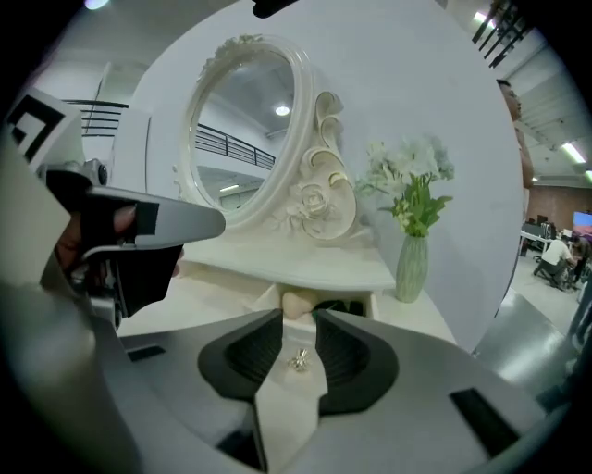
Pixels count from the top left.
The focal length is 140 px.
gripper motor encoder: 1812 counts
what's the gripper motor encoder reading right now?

The gripper motor encoder reads 1812 counts.

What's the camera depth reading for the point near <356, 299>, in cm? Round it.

~18 centimeters

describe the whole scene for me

A gripper with black finger pads is in front of a white vanity table with an ornate oval mirror. A green vase of white flowers stands on the right side of the table. Behind it is a white wall, and a bright office-like space with people is visible at the far right.

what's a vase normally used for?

It's used to hold flowers for display.

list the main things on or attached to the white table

oval mirror, vase with flowers

